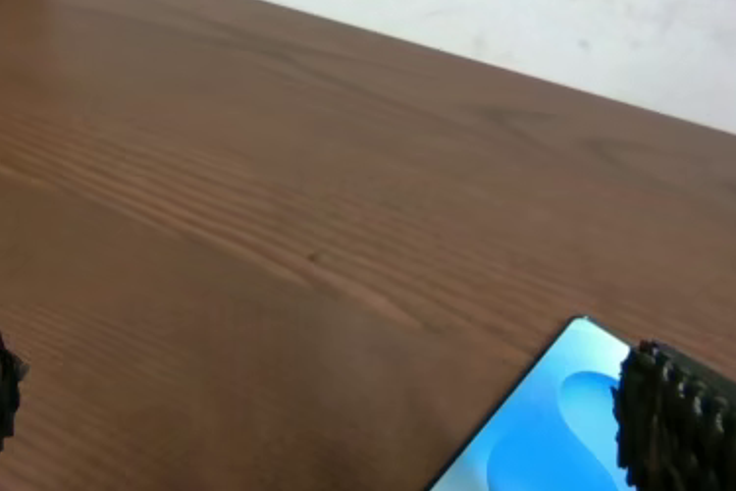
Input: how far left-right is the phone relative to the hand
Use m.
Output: 0.090 m to the right
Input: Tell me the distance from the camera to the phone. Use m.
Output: 0.263 m
